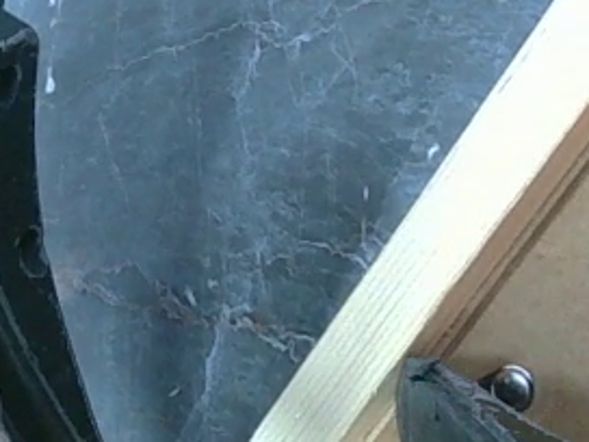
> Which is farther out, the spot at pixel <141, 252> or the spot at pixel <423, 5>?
Between the spot at pixel <141, 252> and the spot at pixel <423, 5>, the one lying at greater depth is the spot at pixel <141, 252>.
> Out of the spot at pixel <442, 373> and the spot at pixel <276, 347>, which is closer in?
Of the two, the spot at pixel <442, 373> and the spot at pixel <276, 347>, the one nearest the camera is the spot at pixel <442, 373>.
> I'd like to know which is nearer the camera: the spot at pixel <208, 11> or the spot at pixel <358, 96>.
Checking the spot at pixel <208, 11> against the spot at pixel <358, 96>, the one with less depth is the spot at pixel <358, 96>.
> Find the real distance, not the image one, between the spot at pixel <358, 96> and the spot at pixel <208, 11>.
In the real scene, the spot at pixel <358, 96> and the spot at pixel <208, 11> are separated by 0.051 meters, point to point.
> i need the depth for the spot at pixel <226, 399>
The picture puts the spot at pixel <226, 399> at a depth of 0.197 meters.
